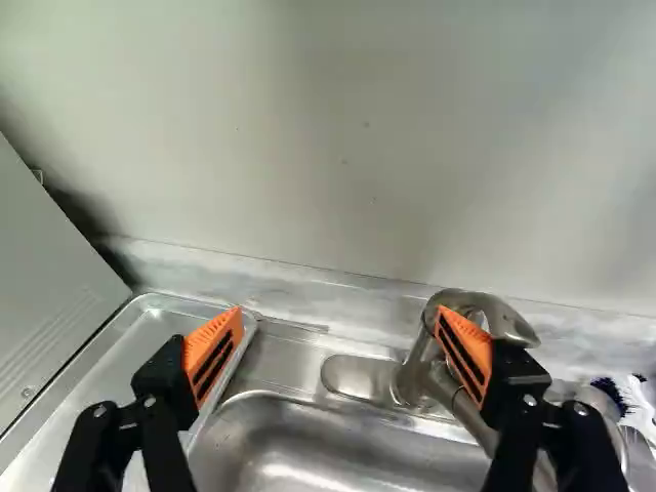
Need the closer of the shallow metal tray at pixel (128, 354) and the spot at pixel (340, 104) to the camera.

spot at pixel (340, 104)

I want to know how far the faucet at pixel (410, 377) is from the camera. Give it in millimetres. Just the number.

290

the depth at the spot at pixel (302, 355) (millimetres)? Just the number.

371

